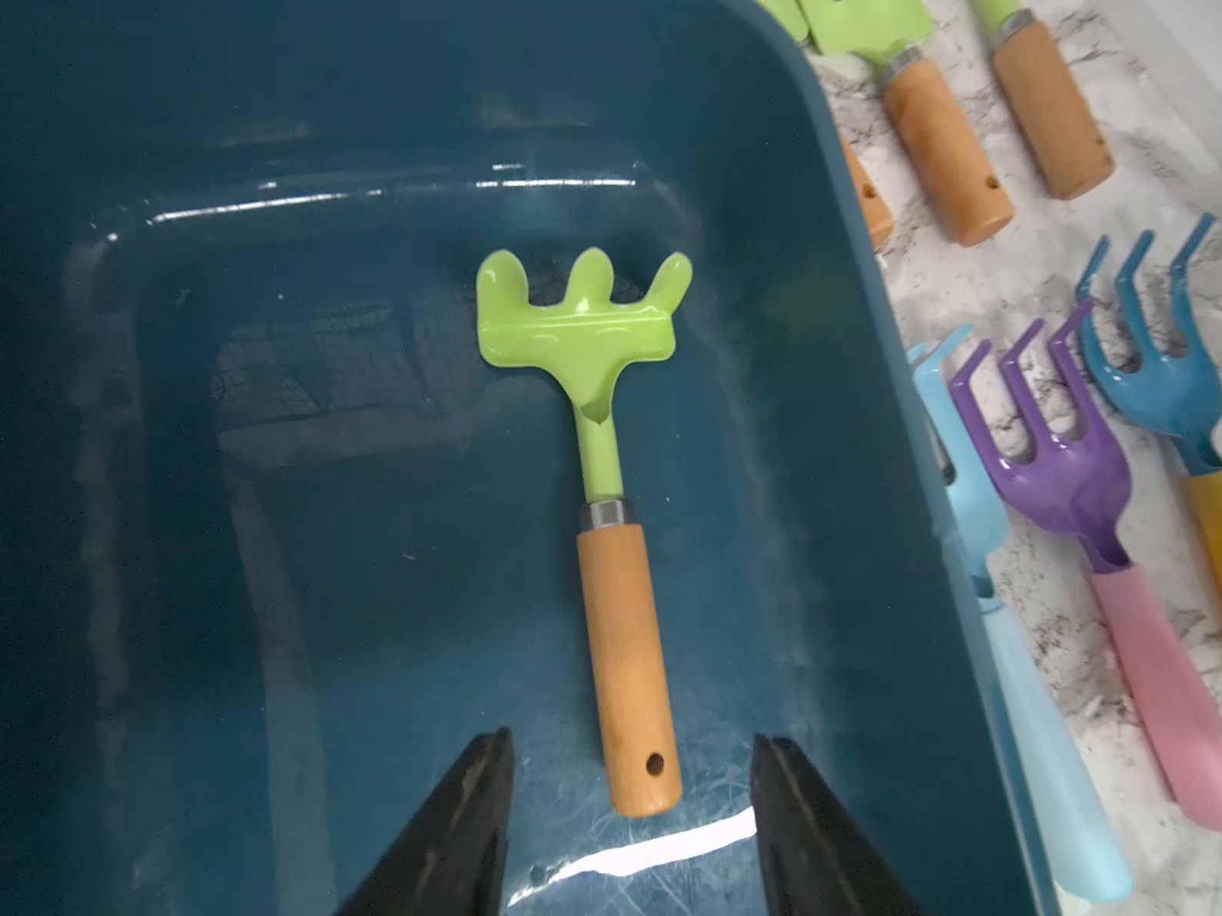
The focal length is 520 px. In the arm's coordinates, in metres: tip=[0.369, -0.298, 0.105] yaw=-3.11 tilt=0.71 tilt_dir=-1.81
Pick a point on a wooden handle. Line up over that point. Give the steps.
Wooden handle: at (639, 741)
Going straight down, the gripper lands at: (572, 674)
Error right in the image ≈ 0.018 m
Error up in the image ≈ -0.015 m
Image right, in the arm's axes = (cos(yaw), sin(yaw)) = (cos(-3.11), sin(-3.11)) = (-1.000, -0.032)
Image up, in the arm's axes = (-sin(yaw), cos(yaw)) = (0.032, -1.000)
Move = error right × image right + error up × image up = 0.018 × (-1.000, -0.032) + (-0.015) × (0.032, -1.000) = (-0.018, 0.014) m
Target = tip + move = (0.369, -0.298) + (-0.018, 0.014) = (0.351, -0.284) m
Length of the move = √((-0.018)² + 0.014²) = 0.023 m
Lined up before the move (within 0.02 m)? 0.023 ≥ 0.02, so no
